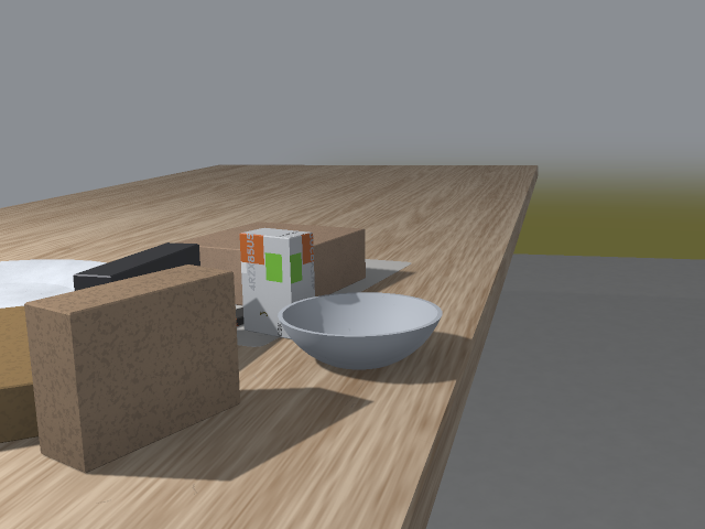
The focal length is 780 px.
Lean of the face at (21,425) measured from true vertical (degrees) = 0
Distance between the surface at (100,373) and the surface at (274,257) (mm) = 208
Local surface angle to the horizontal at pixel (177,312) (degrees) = 90
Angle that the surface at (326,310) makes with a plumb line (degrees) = 31
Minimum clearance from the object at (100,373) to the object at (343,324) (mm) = 51
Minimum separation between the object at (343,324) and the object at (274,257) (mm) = 8
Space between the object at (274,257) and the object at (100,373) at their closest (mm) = 109
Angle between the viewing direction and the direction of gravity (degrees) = 78
